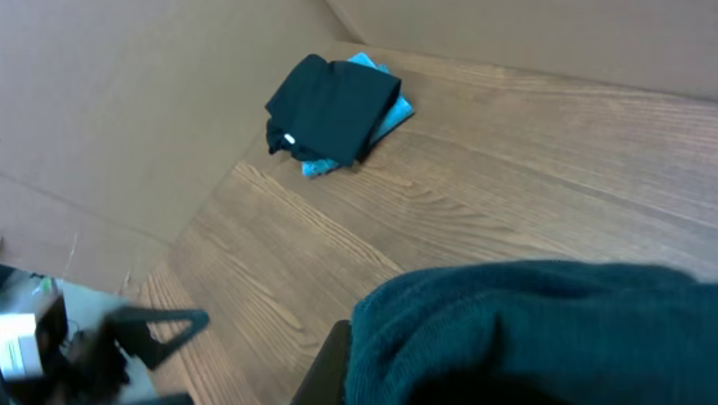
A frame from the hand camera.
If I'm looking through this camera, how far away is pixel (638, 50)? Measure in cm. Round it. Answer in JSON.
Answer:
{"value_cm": 50}
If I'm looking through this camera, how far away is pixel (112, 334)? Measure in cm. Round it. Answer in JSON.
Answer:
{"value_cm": 35}
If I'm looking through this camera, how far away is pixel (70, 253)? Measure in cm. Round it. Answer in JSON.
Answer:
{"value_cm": 84}
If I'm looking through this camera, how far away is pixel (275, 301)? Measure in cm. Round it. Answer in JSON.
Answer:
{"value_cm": 71}
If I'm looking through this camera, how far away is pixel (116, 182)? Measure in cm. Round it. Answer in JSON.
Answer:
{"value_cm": 84}
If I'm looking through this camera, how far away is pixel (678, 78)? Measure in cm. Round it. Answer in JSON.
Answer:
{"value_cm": 50}
